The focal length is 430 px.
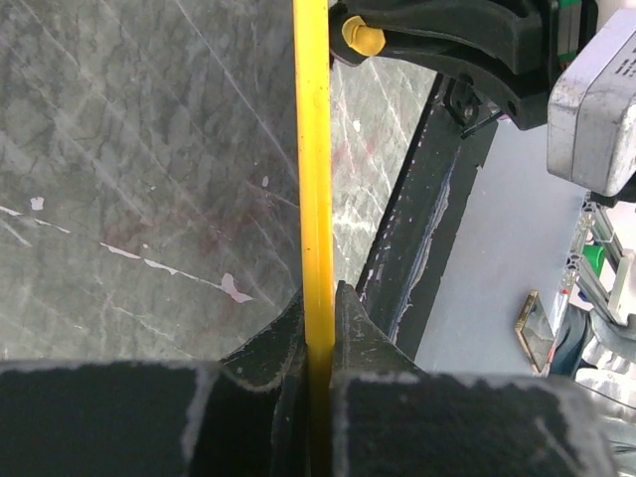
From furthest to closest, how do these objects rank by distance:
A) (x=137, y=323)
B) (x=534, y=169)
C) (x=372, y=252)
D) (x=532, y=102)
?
1. (x=534, y=169)
2. (x=372, y=252)
3. (x=137, y=323)
4. (x=532, y=102)

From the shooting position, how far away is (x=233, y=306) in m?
0.322

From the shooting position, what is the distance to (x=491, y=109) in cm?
49.6

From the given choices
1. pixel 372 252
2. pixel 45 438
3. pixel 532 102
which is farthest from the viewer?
pixel 372 252

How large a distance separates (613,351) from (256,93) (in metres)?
1.175

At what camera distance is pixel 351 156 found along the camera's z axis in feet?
1.244

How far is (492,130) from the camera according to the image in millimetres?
522

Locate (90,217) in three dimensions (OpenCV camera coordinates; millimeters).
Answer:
(-130, -12, 255)

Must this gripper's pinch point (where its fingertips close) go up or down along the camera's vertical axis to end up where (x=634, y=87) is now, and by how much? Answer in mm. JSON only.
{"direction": "up", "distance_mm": 59}

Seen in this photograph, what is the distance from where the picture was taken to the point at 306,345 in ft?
0.296

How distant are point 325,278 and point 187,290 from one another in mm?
224

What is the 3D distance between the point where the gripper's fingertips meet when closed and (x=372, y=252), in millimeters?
273

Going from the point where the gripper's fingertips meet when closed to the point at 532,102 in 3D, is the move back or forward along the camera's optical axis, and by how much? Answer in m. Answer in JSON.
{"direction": "forward", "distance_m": 0.025}

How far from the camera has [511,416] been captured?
0.101ft

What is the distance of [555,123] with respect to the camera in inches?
4.93

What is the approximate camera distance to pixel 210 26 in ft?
0.931

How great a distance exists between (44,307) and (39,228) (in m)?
0.044

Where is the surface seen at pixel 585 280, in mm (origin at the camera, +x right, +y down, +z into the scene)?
(565, 89, 858)

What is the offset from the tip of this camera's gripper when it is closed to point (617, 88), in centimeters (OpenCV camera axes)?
(7.5, -5.9, -4.0)

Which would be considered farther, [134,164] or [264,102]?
[264,102]

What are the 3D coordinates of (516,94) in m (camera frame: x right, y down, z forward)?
(0.084, -0.061, 0.176)

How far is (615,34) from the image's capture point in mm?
117

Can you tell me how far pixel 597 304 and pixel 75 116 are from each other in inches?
42.46

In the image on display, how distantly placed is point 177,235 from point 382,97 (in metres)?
0.224

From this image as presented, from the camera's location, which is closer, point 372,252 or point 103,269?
point 103,269

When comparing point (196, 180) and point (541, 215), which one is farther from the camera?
point (541, 215)
